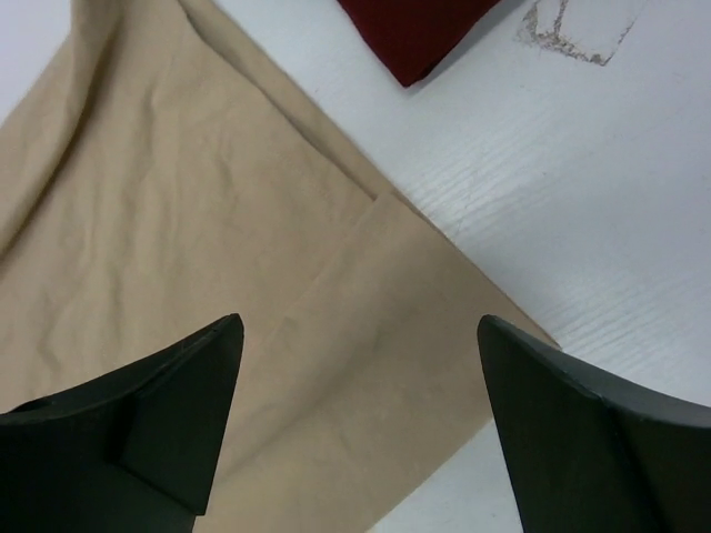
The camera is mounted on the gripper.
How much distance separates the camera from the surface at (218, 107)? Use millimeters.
237 millimeters
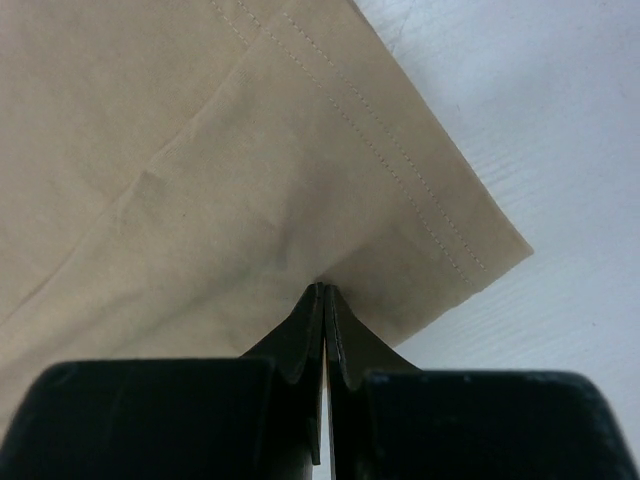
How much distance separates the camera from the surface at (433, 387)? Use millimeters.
32 millimeters
